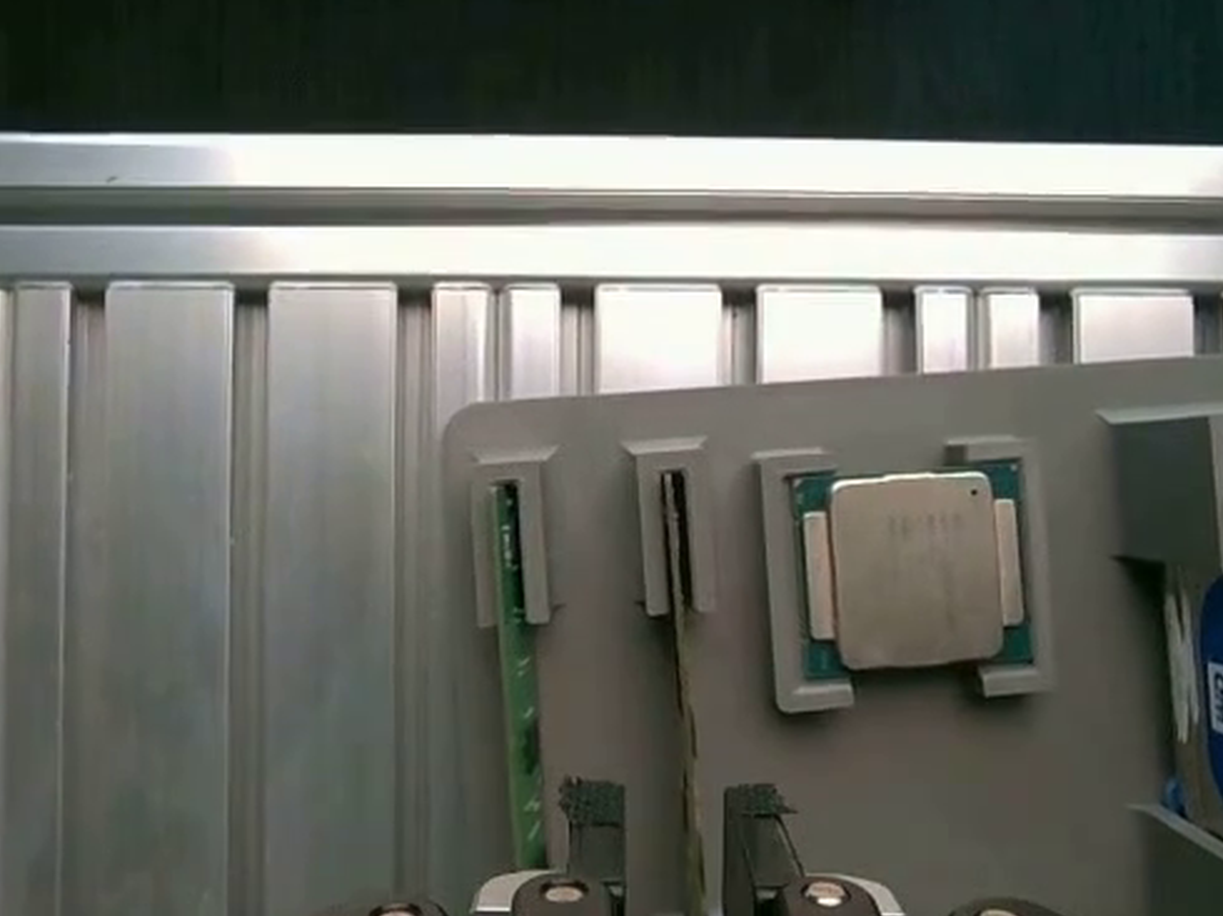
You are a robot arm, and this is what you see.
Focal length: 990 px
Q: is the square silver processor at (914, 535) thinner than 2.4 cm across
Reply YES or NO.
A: NO
